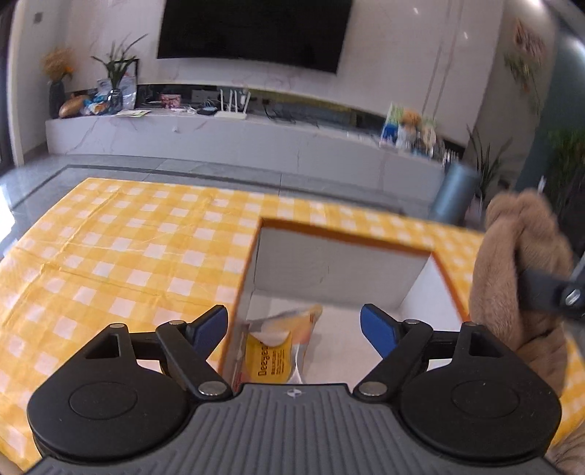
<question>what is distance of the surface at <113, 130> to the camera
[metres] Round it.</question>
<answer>approximately 1.46 metres</answer>
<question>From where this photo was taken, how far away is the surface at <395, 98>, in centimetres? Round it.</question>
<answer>approximately 159 centimetres</answer>
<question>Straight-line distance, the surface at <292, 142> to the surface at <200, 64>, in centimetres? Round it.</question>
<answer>approximately 85 centimetres</answer>
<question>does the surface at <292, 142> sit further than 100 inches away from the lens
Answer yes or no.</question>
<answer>no</answer>
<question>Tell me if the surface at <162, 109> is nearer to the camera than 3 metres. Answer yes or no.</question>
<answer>yes</answer>
